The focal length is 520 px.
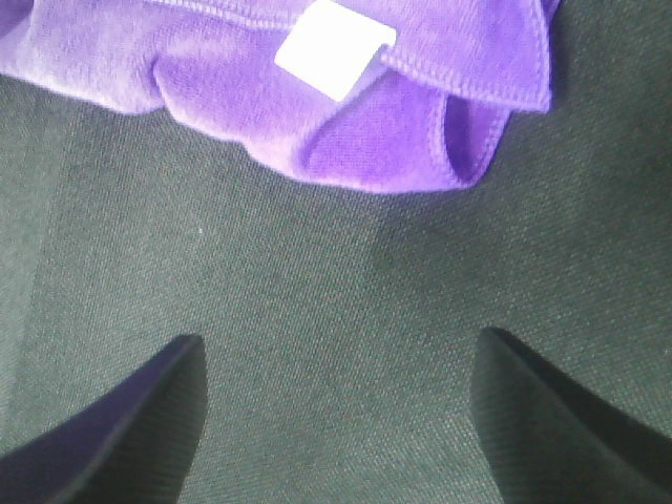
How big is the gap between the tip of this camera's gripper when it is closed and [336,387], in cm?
10.2

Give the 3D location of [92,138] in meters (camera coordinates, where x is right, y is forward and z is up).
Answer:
(-0.104, 0.227, 0.041)

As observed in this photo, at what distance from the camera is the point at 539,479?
90 millimetres

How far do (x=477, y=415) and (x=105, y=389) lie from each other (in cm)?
19.8

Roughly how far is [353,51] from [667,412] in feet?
0.520

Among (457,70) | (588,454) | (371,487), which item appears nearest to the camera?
(588,454)

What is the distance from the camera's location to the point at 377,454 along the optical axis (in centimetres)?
21.7

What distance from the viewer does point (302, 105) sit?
18.0cm

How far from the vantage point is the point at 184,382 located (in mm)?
104

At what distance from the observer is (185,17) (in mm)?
184

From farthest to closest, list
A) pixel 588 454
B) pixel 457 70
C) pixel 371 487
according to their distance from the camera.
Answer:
1. pixel 371 487
2. pixel 457 70
3. pixel 588 454

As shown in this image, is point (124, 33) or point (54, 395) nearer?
point (124, 33)

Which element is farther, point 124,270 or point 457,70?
point 124,270

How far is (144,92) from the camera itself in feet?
0.643

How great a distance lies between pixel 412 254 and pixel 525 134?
57mm

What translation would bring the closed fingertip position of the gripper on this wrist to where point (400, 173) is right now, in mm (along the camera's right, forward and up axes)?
(22, 61, 52)

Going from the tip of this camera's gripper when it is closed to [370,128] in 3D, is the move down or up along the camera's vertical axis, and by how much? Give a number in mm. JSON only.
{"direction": "up", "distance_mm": 67}

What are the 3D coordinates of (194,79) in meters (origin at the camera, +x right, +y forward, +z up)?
(-0.051, 0.189, 0.055)

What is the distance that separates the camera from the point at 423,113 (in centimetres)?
17.4

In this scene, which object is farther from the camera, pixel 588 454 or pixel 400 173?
pixel 400 173

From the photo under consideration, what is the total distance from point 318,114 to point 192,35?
0.176 feet

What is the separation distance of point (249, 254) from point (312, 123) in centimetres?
6.6

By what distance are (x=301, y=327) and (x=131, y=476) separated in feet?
0.449

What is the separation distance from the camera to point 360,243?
0.202 meters

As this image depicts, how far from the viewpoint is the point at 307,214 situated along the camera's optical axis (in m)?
0.207

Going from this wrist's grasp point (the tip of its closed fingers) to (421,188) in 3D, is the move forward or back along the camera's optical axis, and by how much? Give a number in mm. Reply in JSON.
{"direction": "forward", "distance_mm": 61}

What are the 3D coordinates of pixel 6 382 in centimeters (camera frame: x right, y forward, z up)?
(-16.7, 26.9, -7.5)
